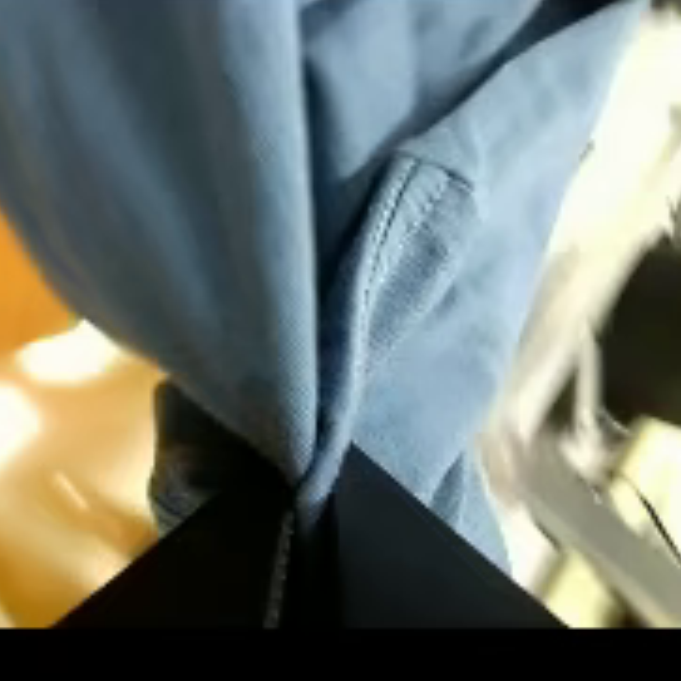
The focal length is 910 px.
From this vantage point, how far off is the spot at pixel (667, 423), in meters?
0.643 meters
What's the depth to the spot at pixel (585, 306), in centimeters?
58.0 centimeters
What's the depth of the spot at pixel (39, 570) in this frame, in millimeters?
290 millimeters
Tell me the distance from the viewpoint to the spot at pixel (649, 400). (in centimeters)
63.2 centimeters
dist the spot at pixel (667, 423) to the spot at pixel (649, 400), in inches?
1.0 inches
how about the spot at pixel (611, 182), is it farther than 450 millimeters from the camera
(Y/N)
Y
